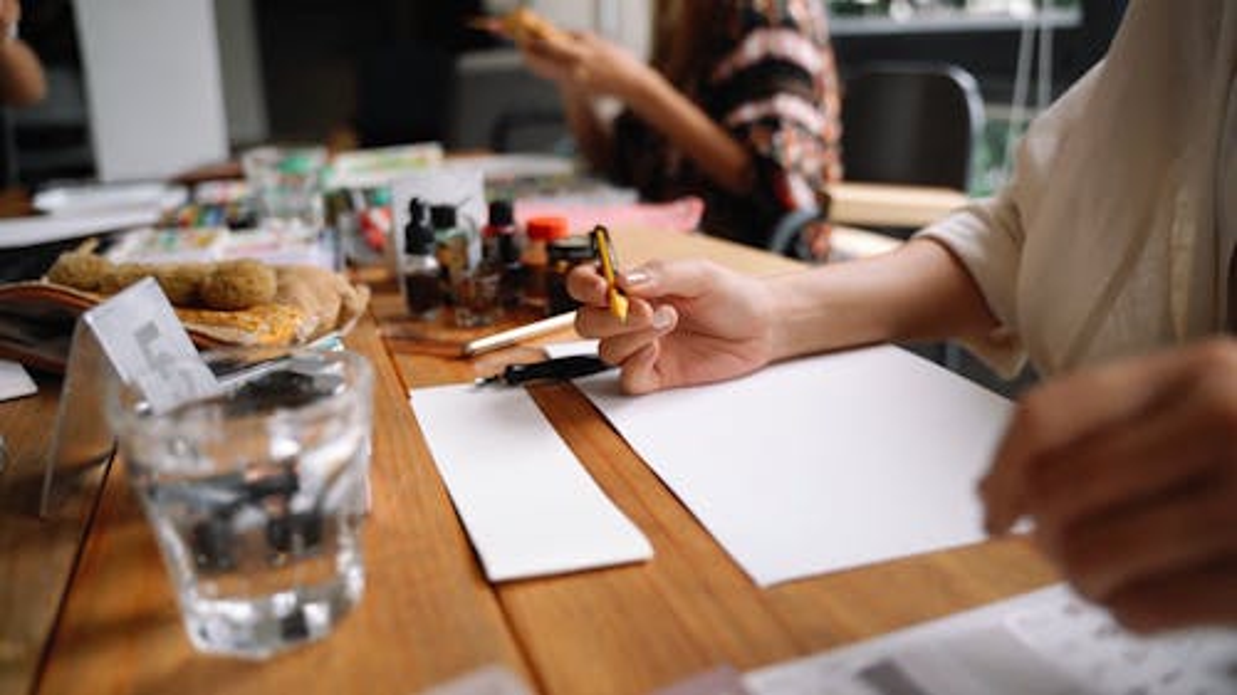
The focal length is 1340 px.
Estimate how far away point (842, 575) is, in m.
0.47
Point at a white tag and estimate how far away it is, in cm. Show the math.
Location: (152, 347)
Edge pixels: (112, 298), (194, 396)
Size in pixels = sqrt((194 - 112)^2 + (396 - 298)^2) = 128 px
Actual size ≈ 4.9 cm
Depth = focal length * actual size / size in pixels = 1340 * 4.9 / 128 = 51.3 cm
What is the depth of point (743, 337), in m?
0.65
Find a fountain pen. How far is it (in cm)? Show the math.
Location: (547, 369)
Edge pixels: (476, 382), (612, 364)
Size in pixels = sqrt((612 - 476)^2 + (382 - 364)^2) = 137 px
Actual size ≈ 6.7 cm
Depth = focal length * actual size / size in pixels = 1340 * 6.7 / 137 = 65.5 cm
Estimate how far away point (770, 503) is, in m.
0.51
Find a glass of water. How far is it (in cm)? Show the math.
Location: (258, 495)
Edge pixels: (253, 656), (263, 362)
Size in pixels = sqrt((263 - 253)^2 + (656 - 362)^2) = 294 px
Actual size ≈ 9.7 cm
Depth = focal length * actual size / size in pixels = 1340 * 9.7 / 294 = 44.2 cm
